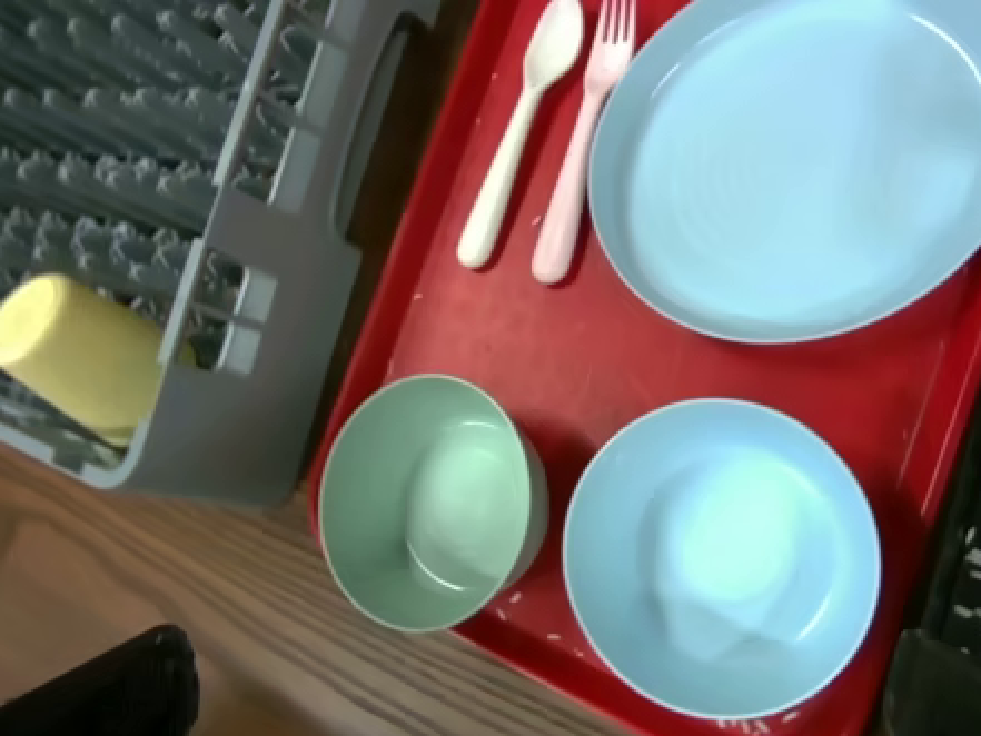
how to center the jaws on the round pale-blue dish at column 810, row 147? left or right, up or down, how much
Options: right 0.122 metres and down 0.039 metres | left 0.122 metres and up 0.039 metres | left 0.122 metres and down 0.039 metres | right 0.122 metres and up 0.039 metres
right 0.122 metres and up 0.039 metres
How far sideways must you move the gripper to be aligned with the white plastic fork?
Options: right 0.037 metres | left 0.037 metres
right 0.037 metres
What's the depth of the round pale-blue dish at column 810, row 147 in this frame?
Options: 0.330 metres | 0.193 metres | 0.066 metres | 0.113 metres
0.330 metres
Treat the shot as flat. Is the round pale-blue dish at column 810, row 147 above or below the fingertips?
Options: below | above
above
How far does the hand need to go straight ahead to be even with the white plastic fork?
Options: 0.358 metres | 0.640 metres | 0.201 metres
0.358 metres
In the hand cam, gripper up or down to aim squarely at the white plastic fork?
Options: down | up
up
